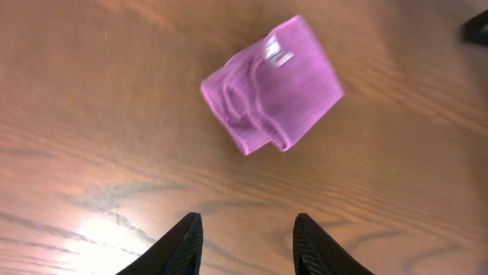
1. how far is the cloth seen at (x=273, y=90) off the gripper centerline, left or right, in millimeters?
32mm right
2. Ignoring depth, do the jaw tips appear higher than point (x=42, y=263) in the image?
Yes
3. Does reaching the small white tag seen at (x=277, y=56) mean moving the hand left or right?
Right
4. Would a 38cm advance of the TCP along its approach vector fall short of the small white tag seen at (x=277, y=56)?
No
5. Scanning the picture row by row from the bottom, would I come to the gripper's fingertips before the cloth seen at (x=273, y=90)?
Yes
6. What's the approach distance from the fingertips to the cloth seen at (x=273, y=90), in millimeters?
212mm
